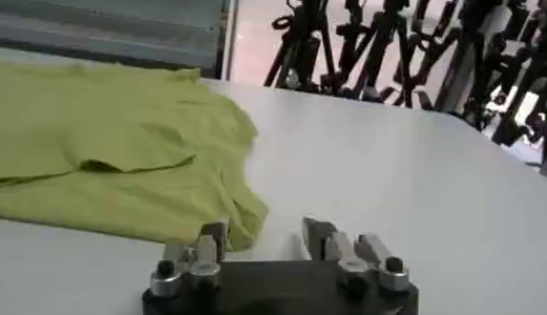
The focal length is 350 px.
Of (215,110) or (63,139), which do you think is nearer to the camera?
(63,139)

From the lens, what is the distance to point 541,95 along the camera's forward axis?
1.128 metres

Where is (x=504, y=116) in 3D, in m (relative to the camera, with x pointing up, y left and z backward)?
(0.144, -0.806, -1.235)

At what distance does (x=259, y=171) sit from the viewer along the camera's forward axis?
0.308m

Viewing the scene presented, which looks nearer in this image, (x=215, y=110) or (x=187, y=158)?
(x=187, y=158)

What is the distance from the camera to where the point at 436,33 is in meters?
1.273

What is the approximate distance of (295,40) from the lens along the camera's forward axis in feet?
3.482

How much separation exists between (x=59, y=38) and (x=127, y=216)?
3.035 feet

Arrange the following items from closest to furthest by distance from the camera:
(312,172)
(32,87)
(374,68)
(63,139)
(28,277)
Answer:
(28,277) < (63,139) < (312,172) < (32,87) < (374,68)

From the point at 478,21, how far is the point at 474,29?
0.087ft

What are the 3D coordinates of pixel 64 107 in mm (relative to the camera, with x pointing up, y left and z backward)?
(52, 218, -353)

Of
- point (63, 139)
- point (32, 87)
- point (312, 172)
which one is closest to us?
point (63, 139)

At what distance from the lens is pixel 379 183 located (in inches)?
13.01

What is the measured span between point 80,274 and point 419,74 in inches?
52.90

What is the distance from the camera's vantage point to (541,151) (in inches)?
52.23

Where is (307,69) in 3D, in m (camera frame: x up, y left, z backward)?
(0.252, -0.096, -1.007)

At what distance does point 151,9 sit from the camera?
122.1 cm

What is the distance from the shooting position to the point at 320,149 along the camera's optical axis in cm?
37.4

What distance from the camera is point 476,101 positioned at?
3.707ft

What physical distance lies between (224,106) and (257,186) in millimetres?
173

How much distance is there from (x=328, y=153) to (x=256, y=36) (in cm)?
104.2

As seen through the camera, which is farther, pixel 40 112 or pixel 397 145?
pixel 397 145

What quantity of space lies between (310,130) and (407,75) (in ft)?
3.020
